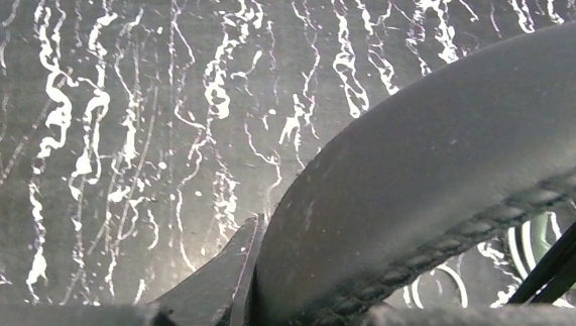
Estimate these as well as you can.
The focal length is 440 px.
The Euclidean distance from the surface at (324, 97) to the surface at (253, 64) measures 9.2 centimeters.
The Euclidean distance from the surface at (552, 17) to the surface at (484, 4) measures 10.3 centimeters.
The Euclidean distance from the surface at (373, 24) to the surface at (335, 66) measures 8.4 centimeters.
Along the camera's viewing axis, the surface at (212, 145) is 47.8 centimeters out.
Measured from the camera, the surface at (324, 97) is 51.9 centimeters away.
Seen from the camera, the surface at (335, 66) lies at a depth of 53.5 centimeters.
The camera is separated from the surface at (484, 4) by 60.4 centimeters.
